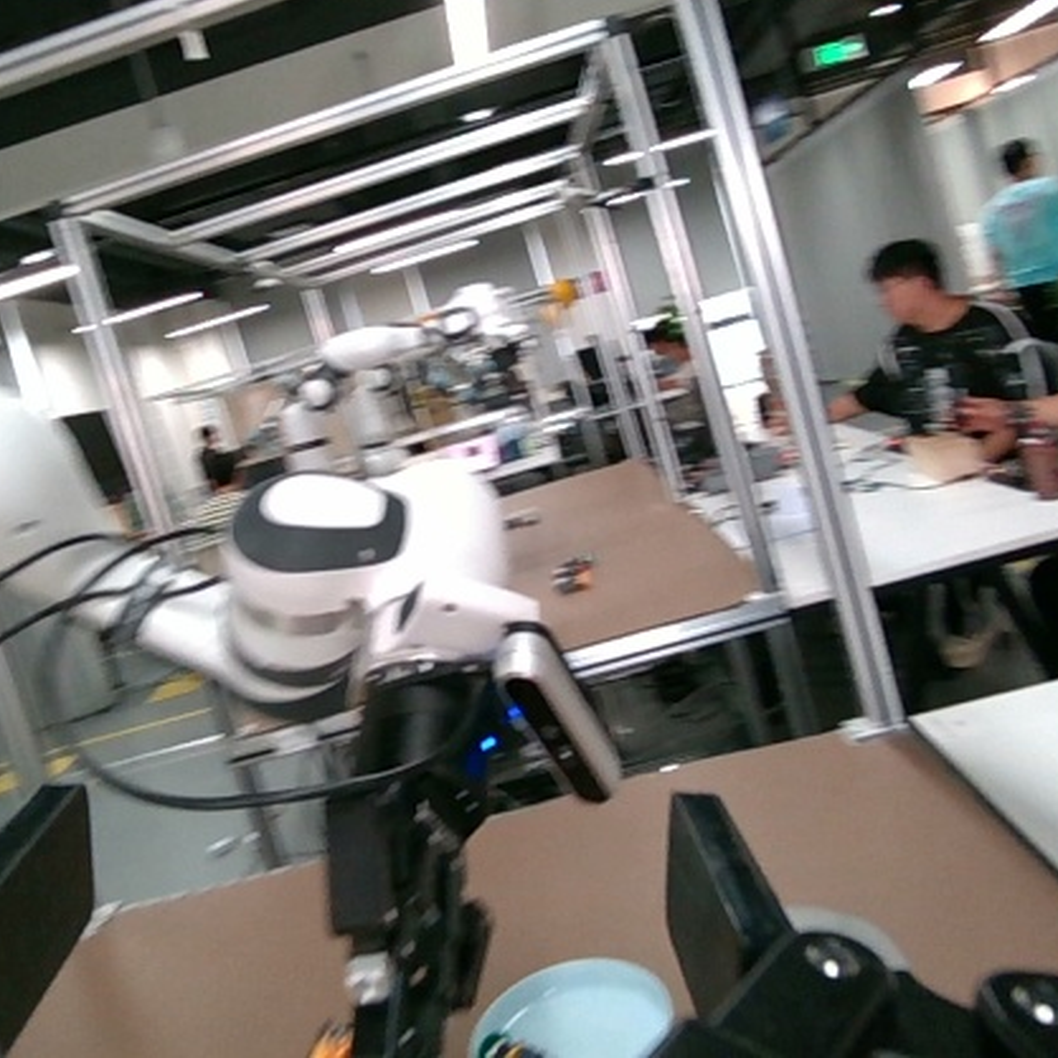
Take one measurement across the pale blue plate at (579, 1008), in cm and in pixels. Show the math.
True span ≈ 16.8 cm
Opposite edges: (490, 1008), (671, 1008)
Span in the image = 671 − 490 = 181 px
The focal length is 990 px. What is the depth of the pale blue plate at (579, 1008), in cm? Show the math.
Distance from the camera = focal length × true span / span in the image = 990 × 16.8 / 181 = 91.9 cm
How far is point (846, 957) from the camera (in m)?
0.103
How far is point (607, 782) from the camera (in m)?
0.481
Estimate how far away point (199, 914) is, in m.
1.369
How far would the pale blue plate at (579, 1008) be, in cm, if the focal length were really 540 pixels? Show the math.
Distance from the camera = focal length × true span / span in the image = 540 × 16.8 / 181 = 50.1 cm
